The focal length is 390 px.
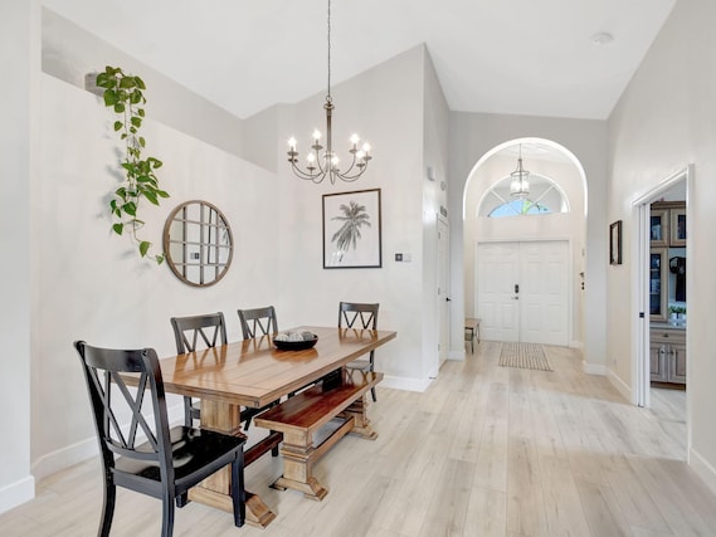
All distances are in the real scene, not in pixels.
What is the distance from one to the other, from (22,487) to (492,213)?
710 cm

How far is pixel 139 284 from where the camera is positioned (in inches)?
115

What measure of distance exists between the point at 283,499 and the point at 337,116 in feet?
12.8

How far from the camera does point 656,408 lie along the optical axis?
11.9 feet

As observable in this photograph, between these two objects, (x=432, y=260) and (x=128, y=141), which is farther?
(x=432, y=260)

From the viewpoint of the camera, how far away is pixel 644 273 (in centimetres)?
366

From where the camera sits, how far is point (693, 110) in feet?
8.40

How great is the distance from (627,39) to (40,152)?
4573 millimetres

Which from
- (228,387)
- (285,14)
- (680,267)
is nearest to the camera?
(228,387)

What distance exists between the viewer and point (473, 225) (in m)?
7.12

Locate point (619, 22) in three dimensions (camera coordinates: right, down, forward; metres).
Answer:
(2.17, -2.05, 3.22)

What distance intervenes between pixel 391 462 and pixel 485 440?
800mm

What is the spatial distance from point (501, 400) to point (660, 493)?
5.41 feet

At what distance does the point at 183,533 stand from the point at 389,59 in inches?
176

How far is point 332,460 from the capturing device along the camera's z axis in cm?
257

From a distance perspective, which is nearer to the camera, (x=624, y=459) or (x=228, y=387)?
(x=228, y=387)

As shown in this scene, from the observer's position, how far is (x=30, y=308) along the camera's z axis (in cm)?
210

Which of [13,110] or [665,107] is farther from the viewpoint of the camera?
[665,107]

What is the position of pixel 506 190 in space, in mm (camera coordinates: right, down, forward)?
(2770, -1454, 7226)

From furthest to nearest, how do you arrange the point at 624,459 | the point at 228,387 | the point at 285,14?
the point at 285,14 > the point at 624,459 > the point at 228,387

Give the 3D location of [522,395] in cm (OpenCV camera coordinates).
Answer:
(170, 131, 399)

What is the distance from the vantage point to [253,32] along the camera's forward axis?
3.64 meters

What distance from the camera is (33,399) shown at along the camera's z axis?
2224 mm
